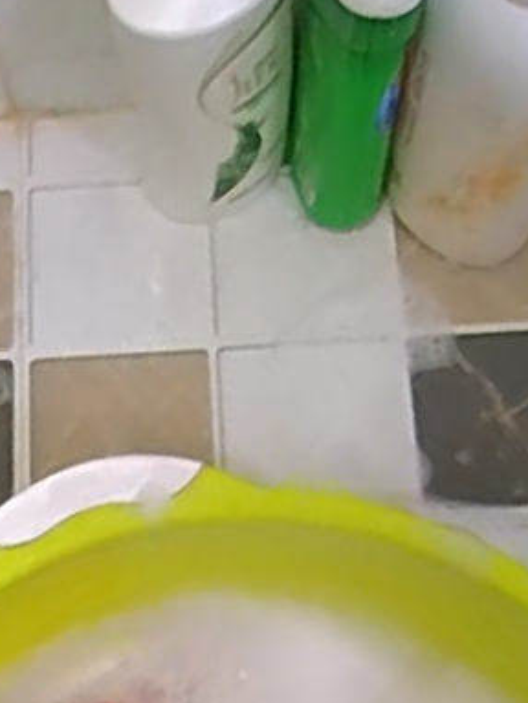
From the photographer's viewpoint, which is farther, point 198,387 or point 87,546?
point 198,387

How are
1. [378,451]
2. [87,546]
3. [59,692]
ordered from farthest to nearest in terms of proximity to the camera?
1. [378,451]
2. [59,692]
3. [87,546]

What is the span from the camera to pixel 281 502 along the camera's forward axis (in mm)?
452

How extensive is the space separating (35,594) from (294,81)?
0.946 feet

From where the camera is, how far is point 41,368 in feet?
2.057

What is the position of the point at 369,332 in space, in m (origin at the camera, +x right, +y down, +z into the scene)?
(0.055, -0.010, 0.633)

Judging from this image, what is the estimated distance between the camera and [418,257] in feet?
2.137

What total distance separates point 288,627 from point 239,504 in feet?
0.400

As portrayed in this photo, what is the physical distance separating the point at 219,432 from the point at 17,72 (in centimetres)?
21.9

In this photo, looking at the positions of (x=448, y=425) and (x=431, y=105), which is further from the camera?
(x=448, y=425)

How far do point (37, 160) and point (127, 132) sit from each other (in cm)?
5.2

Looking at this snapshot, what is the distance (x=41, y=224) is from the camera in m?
0.656

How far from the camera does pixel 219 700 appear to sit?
0.537 metres

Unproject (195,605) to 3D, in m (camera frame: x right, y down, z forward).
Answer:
(-0.033, 0.121, 0.560)

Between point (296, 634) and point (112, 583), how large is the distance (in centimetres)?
11.8

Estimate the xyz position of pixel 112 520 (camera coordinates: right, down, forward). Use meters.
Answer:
(-0.057, 0.064, 0.445)

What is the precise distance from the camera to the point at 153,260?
0.642m

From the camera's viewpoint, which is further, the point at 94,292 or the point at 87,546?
the point at 94,292

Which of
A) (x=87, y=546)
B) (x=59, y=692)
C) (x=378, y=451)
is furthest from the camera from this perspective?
(x=378, y=451)

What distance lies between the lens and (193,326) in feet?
2.062

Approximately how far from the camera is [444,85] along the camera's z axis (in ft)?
1.715

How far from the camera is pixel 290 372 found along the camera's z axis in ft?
2.038

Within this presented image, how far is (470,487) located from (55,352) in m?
0.226
